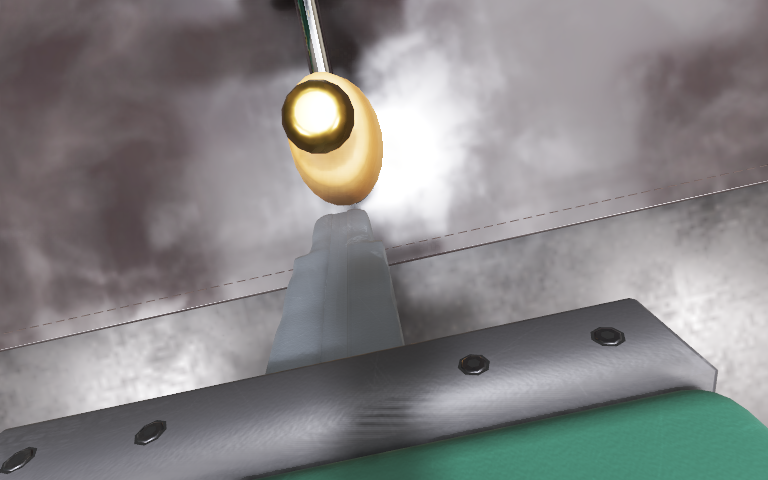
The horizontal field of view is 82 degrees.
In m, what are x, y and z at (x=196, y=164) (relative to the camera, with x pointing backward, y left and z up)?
(-0.198, 0.083, 0.034)

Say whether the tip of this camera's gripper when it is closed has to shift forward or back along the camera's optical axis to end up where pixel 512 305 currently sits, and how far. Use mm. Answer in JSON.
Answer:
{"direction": "forward", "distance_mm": 24}

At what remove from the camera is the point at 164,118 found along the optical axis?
19.7cm

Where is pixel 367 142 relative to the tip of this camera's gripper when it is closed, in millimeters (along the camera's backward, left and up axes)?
(34, -10, 32)

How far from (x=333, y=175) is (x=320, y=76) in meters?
0.033

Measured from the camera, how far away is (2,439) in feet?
0.242

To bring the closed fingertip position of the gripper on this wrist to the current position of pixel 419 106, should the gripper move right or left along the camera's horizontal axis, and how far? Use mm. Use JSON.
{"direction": "right", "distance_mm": 31}

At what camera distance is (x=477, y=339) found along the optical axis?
7.3 centimetres

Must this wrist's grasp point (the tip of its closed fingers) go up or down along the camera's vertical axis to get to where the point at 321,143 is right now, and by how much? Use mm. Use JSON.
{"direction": "up", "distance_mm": 26}

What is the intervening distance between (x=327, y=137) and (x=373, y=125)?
0.046 metres

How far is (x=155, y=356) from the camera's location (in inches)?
8.25

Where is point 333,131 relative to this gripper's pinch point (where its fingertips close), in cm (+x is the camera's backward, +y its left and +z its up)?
(6.4, -0.2, 2.9)

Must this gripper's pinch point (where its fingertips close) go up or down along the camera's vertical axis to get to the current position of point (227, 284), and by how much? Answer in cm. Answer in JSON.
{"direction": "down", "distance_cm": 2.1}

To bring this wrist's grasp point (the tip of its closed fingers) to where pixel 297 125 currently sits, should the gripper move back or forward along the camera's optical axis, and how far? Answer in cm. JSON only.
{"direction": "back", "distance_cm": 6.5}

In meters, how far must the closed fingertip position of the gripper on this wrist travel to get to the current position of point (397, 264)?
0.034

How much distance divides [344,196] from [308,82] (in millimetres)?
55

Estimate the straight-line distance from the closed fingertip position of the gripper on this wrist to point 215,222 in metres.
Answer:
0.062

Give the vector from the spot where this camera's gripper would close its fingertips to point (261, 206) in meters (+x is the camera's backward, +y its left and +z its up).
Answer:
(-0.014, 0.039, 0.014)

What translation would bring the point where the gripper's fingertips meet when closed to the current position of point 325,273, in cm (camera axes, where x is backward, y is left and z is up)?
(5.5, 0.2, -1.0)

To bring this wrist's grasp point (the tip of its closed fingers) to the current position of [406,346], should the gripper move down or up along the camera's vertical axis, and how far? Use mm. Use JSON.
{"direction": "down", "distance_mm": 19}
